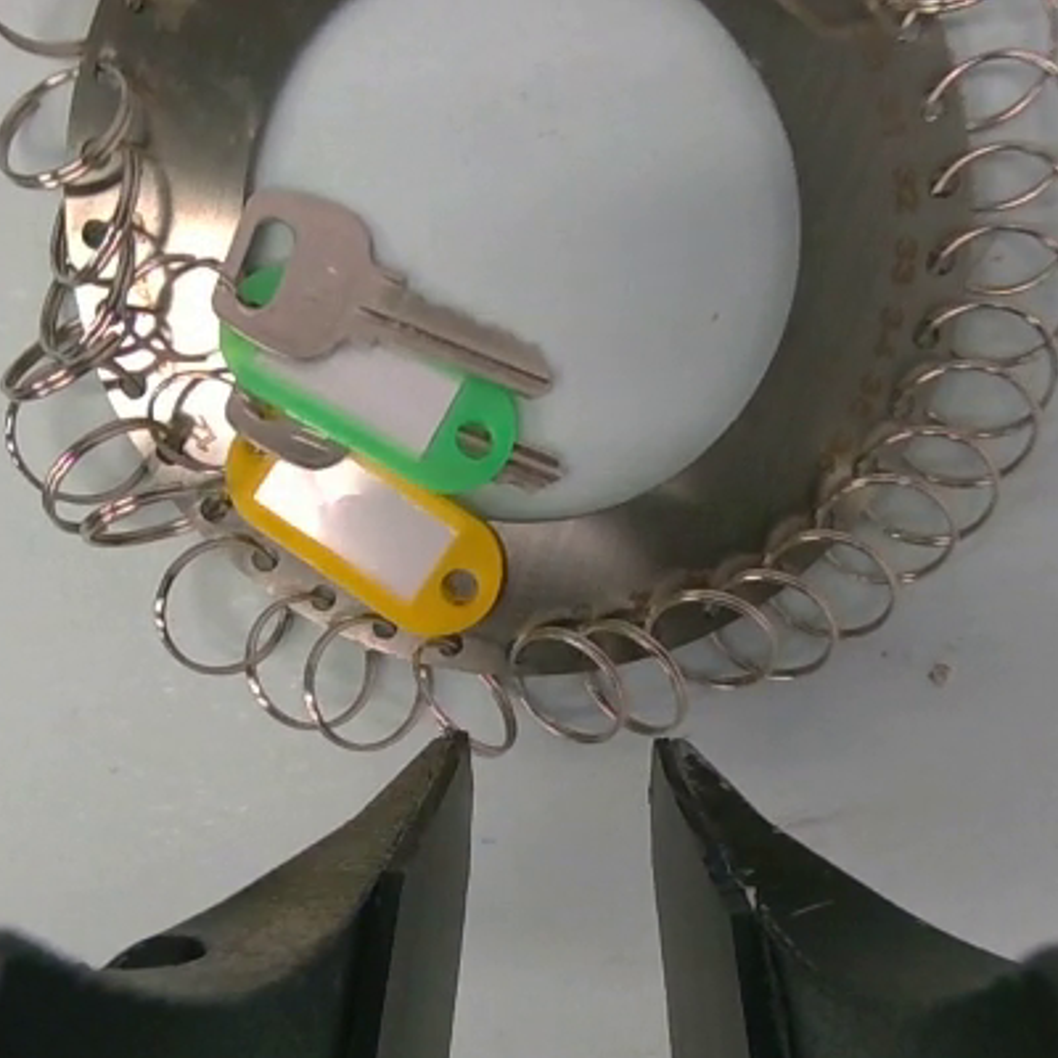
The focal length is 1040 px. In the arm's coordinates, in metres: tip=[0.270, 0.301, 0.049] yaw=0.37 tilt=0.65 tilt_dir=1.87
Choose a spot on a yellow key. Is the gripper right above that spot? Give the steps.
Yellow key: pixel (400, 546)
Spot straight below the gripper: (550, 688)
Offset right in the picture ≈ -0.025 m
Offset up in the picture ≈ 0.027 m
Picture right, in the arm's axes = (cos(yaw), sin(yaw)) = (cos(0.37), sin(0.37)) = (0.932, 0.362)
Picture up, in the arm's axes = (-sin(yaw), cos(yaw)) = (-0.362, 0.932)
Move = offset right · picture right + offset up · picture up = -0.025 · (0.932, 0.362) + 0.027 · (-0.362, 0.932) = (-0.033, 0.016) m
Target = tip + move = (0.270, 0.301) + (-0.033, 0.016) = (0.237, 0.317) m
Distance to move = √((-0.033)² + 0.016²) = 0.037 m
Lined up (within 0.02 m)? 0.037 ≥ 0.02, so no
